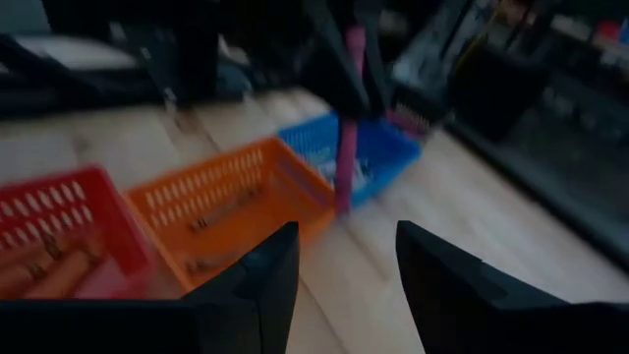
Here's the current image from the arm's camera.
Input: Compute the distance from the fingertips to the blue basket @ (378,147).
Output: 32.6 centimeters.
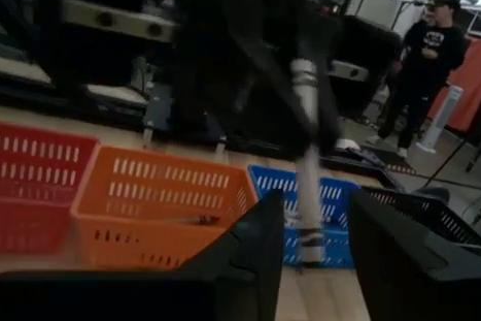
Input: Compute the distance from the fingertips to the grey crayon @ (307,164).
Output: 2.1 centimeters.
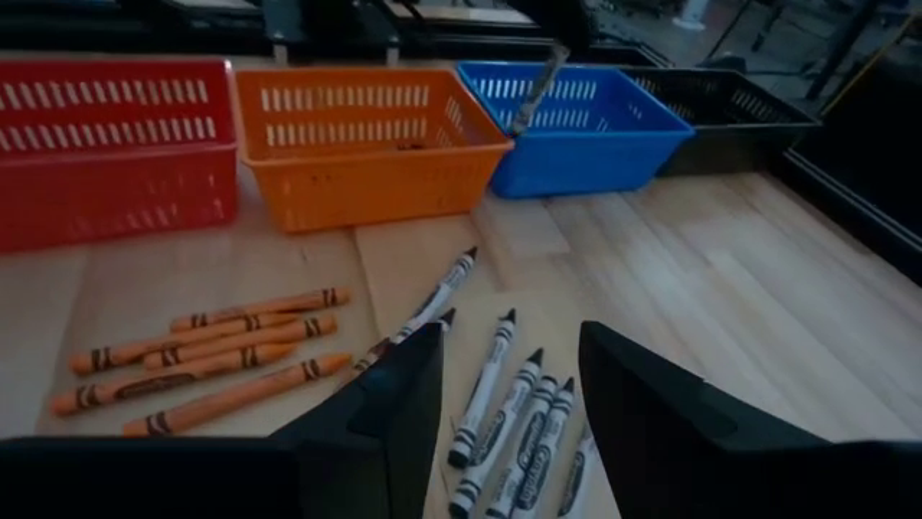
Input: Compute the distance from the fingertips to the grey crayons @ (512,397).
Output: 11.7 centimeters.
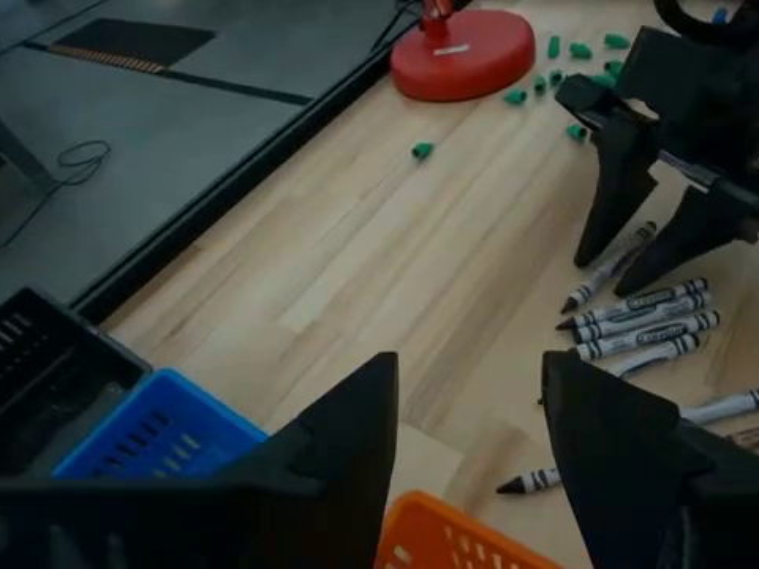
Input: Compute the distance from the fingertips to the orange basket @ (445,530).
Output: 11.3 centimeters.
